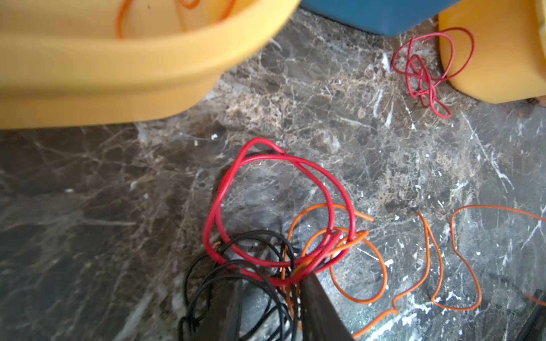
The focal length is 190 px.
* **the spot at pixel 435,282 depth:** 7.1 inches.
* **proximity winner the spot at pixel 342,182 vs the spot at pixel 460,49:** The spot at pixel 342,182.
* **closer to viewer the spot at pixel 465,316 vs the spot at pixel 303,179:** The spot at pixel 303,179.
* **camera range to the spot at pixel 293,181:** 4.6 inches.
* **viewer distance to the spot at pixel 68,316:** 2.8 inches.
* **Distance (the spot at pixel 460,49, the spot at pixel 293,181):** 8.0 inches.
